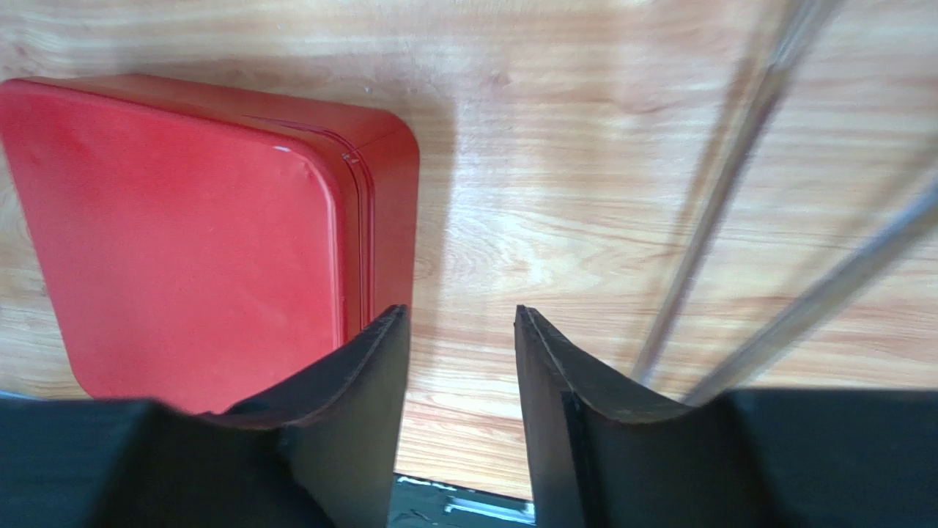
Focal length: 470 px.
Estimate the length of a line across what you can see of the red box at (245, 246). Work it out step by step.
Actual size ≈ 19.3 cm
Edges: (32, 238), (413, 254)
Size in the image = √((413 − 32)² + (254 − 238)²) = 381 px
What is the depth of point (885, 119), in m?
0.176
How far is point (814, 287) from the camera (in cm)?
20.7
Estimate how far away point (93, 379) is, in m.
0.267
